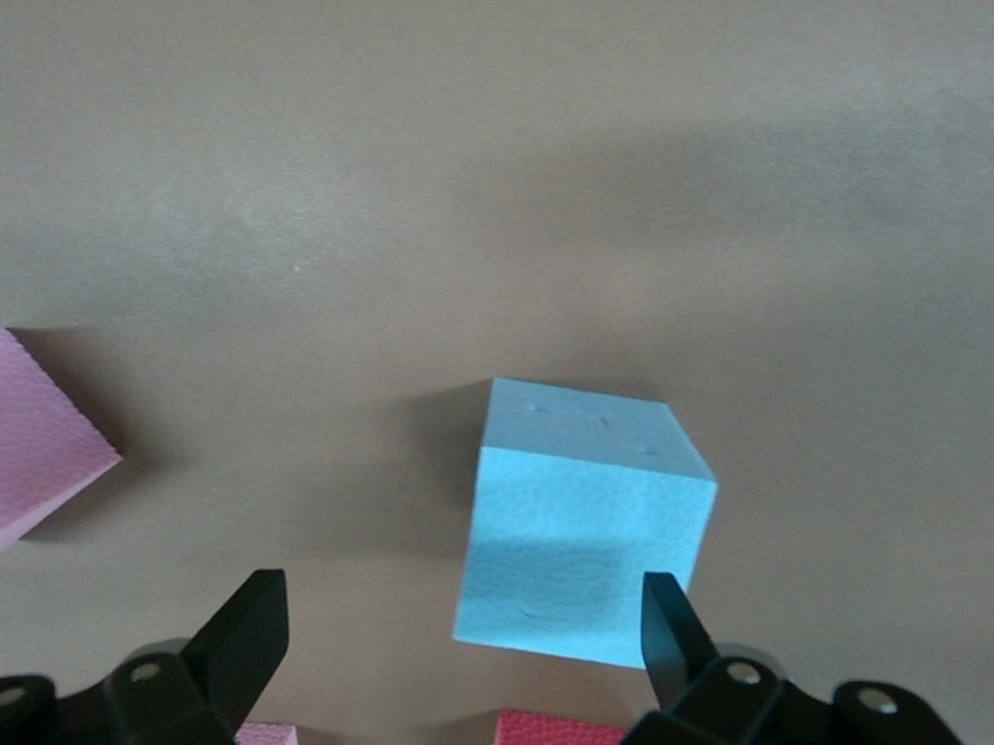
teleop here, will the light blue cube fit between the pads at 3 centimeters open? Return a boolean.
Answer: False
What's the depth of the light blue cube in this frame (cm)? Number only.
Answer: 15.3
